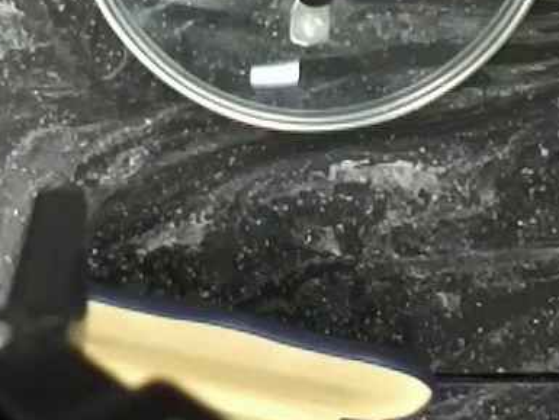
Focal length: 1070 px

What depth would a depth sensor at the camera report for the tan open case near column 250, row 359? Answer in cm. Around 38.1 cm.
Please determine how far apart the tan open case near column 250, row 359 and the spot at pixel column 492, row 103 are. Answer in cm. Around 12.8 cm.
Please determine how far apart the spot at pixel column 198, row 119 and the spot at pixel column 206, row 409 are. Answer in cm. Around 30.4 cm.
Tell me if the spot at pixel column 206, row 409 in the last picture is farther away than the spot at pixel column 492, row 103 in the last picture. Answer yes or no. No.
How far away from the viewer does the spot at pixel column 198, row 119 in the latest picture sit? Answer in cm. Around 39.6 cm.
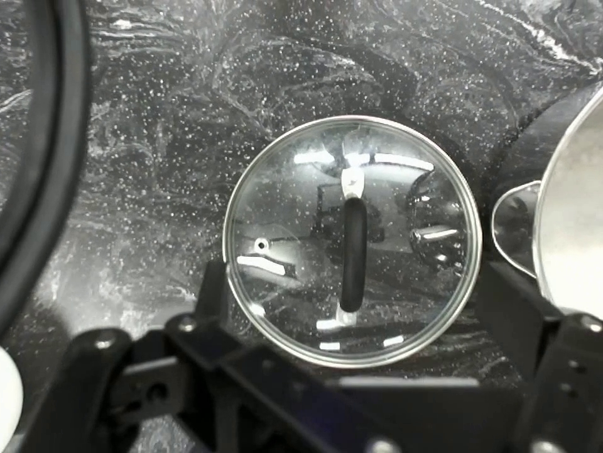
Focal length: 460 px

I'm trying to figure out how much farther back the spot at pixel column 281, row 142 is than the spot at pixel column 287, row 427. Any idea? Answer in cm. Around 23.4 cm.
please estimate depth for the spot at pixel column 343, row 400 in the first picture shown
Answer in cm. Around 40.5 cm.
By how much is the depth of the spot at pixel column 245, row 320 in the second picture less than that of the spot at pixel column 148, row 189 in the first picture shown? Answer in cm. 7.5 cm.
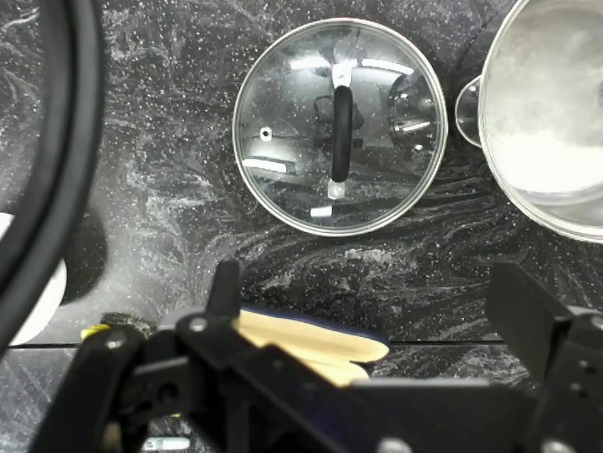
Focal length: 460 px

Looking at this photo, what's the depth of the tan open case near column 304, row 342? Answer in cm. Around 39.6 cm.
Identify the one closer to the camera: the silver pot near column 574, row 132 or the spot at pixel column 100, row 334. The spot at pixel column 100, row 334.
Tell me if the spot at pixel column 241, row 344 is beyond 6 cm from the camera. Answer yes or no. Yes.
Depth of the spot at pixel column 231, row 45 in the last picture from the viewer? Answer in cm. Around 36.4 cm.
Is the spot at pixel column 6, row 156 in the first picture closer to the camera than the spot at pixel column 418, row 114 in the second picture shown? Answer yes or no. No.
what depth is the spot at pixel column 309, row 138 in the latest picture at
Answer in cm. Around 37.9 cm.
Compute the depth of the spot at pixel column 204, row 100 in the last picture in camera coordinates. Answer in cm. Around 37.5 cm.
